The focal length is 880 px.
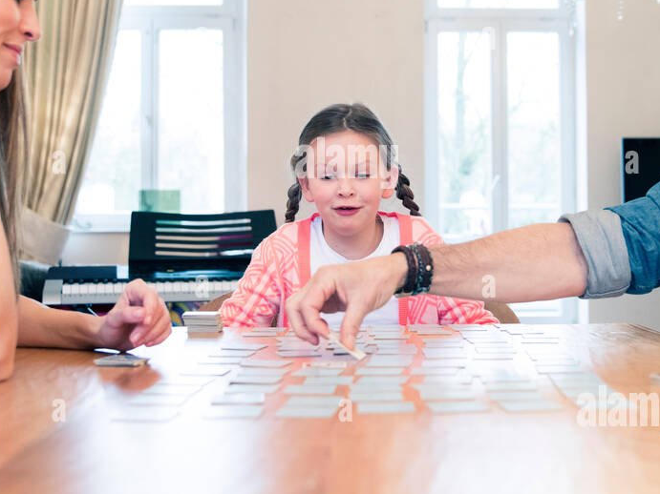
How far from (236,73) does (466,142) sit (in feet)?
5.47

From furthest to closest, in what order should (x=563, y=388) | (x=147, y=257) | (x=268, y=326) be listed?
1. (x=147, y=257)
2. (x=268, y=326)
3. (x=563, y=388)

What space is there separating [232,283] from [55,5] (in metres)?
2.65

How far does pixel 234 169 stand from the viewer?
6027 millimetres

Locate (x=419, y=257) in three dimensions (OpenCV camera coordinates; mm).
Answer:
(149, 16, 1459)

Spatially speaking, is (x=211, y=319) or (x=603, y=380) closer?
(x=603, y=380)

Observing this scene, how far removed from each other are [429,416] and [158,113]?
5.40 meters

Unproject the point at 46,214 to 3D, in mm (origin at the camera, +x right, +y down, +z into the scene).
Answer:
(-1792, -210, 5586)

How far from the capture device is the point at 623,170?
5702 mm

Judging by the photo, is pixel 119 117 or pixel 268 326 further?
pixel 119 117

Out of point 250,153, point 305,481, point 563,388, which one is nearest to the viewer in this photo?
point 305,481

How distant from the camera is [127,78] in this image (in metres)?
6.01

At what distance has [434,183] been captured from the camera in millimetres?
5955

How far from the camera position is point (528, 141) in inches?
242

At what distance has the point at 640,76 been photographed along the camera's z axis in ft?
19.3

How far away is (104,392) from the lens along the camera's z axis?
1.03 meters

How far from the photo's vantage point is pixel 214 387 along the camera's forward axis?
1052 millimetres

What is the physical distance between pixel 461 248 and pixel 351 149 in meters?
0.89

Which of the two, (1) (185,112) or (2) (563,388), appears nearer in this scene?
(2) (563,388)

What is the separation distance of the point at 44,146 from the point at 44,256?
2.36ft

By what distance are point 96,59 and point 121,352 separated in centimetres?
471

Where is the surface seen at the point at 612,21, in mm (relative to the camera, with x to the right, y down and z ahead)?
(1913, -1528, 5851)

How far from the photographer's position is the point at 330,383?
106cm
